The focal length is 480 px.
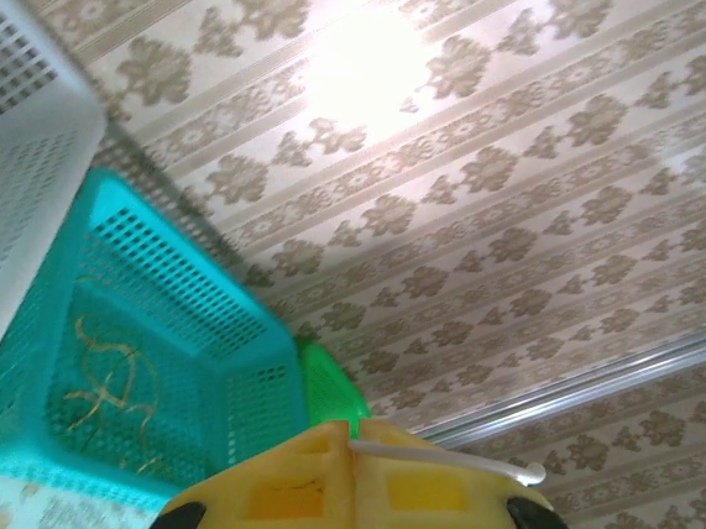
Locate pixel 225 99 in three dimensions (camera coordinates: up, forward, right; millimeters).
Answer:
(171, 497, -132)

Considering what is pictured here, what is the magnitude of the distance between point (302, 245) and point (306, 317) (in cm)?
14.1

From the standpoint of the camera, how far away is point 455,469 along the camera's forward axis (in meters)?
0.072

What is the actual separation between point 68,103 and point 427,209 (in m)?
0.412

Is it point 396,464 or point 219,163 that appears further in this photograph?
point 219,163

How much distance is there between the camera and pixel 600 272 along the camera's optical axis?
0.757 metres

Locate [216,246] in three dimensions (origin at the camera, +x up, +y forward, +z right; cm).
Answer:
(2.3, 62.0, -17.6)

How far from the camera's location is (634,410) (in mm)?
892

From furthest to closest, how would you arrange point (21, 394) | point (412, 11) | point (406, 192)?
point (406, 192) → point (412, 11) → point (21, 394)

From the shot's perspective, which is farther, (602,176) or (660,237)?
(660,237)

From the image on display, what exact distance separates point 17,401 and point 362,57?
0.414 m

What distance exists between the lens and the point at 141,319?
0.528 meters

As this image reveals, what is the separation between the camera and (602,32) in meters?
0.505

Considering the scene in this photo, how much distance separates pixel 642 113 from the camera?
0.576 meters

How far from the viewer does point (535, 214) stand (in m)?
0.660

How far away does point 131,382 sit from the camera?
48.1 centimetres

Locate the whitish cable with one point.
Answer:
(442, 457)

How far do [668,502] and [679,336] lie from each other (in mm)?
297
